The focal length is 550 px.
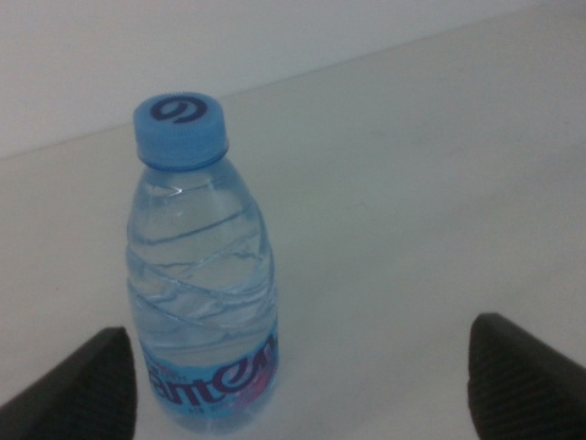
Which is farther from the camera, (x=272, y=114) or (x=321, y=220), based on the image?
(x=272, y=114)

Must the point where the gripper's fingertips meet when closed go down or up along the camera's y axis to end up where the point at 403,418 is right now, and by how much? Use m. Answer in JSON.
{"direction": "down", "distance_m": 0.072}

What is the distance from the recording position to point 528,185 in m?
0.44

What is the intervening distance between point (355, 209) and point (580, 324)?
0.17 metres

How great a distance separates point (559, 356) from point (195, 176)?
5.50 inches

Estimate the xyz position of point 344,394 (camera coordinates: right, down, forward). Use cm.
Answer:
(2.7, 9.2, 29.2)

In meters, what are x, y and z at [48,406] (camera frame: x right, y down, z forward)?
(-0.037, 0.028, 0.084)

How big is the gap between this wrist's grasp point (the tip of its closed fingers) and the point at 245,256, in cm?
12.0

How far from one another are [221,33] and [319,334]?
323 mm

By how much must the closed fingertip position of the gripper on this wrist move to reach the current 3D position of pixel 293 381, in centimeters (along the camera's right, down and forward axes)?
(-0.3, 5.9, 18.1)

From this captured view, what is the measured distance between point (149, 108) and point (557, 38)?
0.63m

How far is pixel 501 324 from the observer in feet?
0.35

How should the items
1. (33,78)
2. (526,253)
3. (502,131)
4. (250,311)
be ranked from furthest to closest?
1. (502,131)
2. (33,78)
3. (526,253)
4. (250,311)

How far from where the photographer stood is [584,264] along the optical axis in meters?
0.37

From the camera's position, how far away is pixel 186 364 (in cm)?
24.0

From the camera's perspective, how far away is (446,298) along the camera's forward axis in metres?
0.34

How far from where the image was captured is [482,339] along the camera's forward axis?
10.7 cm

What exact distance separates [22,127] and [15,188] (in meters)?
0.07

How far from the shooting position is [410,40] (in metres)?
0.66

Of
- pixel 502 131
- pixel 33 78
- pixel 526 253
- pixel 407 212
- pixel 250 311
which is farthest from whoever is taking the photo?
pixel 502 131

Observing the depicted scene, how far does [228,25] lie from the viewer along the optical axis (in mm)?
519

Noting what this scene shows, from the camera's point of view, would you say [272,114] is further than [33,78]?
Yes

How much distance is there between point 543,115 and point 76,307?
1.448 ft

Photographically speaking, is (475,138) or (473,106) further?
(473,106)

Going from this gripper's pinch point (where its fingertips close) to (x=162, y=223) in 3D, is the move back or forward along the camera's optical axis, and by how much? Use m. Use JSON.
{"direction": "forward", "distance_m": 0.087}

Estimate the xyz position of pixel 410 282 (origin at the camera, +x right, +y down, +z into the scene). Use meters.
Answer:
(0.076, 0.041, 0.356)

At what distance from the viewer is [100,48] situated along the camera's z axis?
1.546ft
